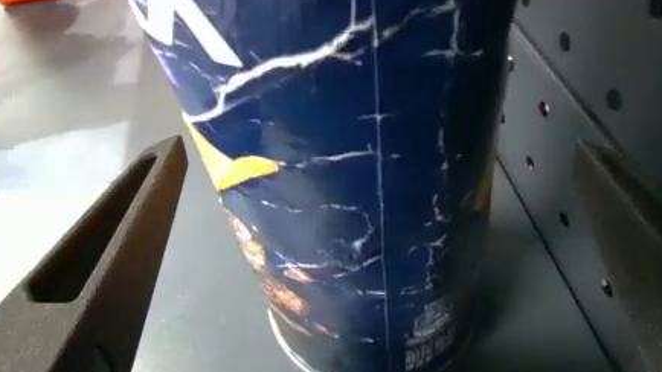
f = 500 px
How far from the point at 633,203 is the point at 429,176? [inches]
I get 1.7 in.
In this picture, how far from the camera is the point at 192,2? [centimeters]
6.2 cm from the camera.
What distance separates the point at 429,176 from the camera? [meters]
Close to 0.084 m.
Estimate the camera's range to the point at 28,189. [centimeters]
22.3 cm from the camera.
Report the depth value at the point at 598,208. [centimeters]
That's 10.8 cm.
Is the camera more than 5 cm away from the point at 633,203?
Yep.
